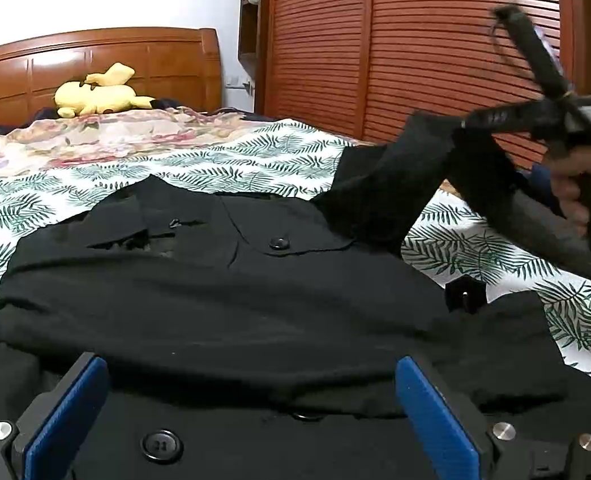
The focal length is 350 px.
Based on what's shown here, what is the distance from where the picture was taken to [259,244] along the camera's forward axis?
15.22 inches

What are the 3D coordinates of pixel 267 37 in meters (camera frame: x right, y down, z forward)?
(-0.108, -1.009, 1.533)

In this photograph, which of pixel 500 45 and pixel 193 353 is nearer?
pixel 193 353

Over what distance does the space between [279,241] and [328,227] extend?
2.85 inches

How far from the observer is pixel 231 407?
188mm

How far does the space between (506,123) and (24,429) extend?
36.5 cm

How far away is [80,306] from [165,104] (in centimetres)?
138.2

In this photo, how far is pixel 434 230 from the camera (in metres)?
0.48

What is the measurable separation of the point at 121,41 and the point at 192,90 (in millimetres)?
470

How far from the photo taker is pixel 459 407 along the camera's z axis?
79 millimetres

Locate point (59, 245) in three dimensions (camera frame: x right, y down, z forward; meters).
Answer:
(-0.244, 0.003, 0.304)

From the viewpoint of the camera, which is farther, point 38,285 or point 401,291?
point 401,291

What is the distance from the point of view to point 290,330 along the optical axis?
24.7 centimetres

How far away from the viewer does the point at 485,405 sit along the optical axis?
178 mm

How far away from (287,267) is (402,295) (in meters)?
0.12

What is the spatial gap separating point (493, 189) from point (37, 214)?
62.5cm

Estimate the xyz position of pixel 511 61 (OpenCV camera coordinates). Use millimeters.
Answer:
(536, -433, 648)

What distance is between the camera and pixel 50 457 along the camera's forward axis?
0.182 ft

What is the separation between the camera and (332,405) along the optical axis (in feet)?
0.62

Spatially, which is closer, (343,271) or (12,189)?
(343,271)

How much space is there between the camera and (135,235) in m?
0.37

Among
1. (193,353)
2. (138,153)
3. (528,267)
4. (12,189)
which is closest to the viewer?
(193,353)

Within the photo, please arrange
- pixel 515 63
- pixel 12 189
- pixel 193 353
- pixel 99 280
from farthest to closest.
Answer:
pixel 515 63 > pixel 12 189 > pixel 99 280 > pixel 193 353
